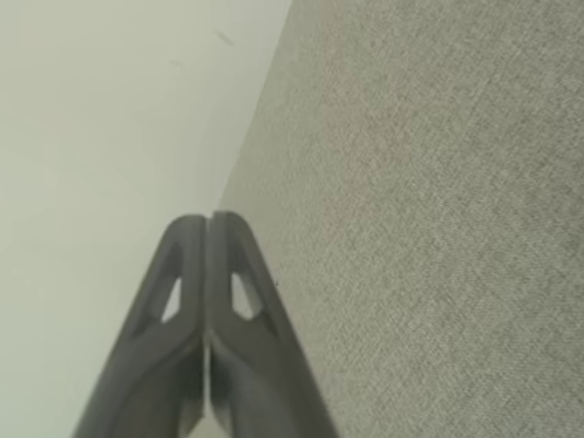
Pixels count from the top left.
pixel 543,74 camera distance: 20.8 cm
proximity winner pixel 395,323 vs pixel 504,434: pixel 504,434
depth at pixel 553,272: 18.6 cm
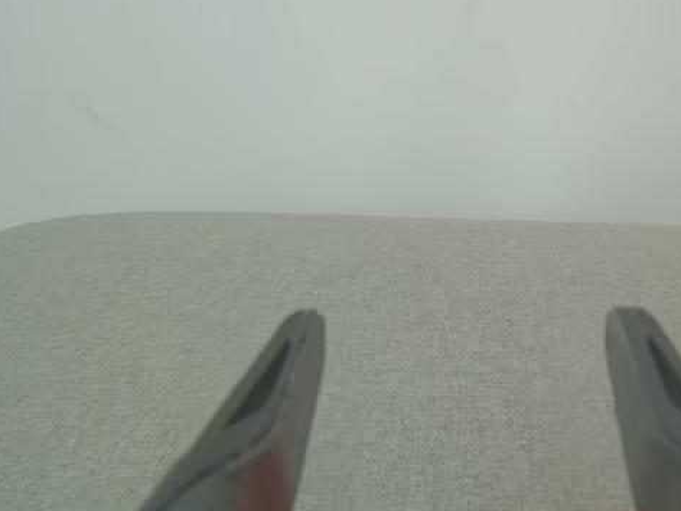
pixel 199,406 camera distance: 28.9 cm
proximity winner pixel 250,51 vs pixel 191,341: pixel 191,341
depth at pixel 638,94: 55.7 cm
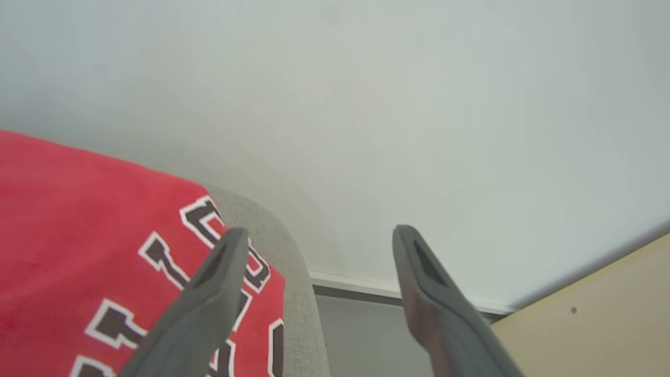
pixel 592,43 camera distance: 40.1 cm
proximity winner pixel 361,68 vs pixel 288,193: pixel 361,68
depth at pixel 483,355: 6.6 cm
